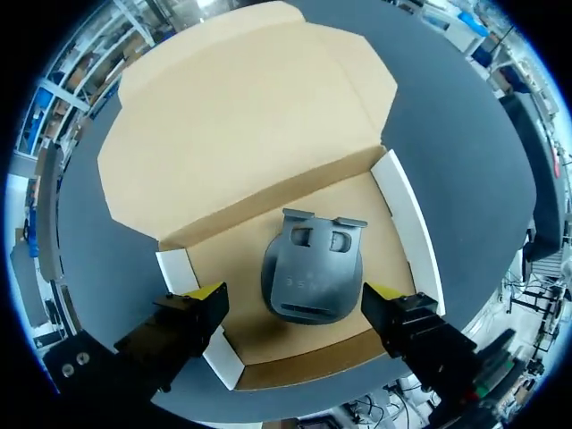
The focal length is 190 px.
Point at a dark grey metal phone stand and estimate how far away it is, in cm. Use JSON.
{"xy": [313, 268], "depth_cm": 13.2}
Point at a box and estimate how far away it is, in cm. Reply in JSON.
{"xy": [295, 133], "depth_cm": 11.9}
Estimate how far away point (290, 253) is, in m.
0.135
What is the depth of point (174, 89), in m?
0.168
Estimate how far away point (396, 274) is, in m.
0.150
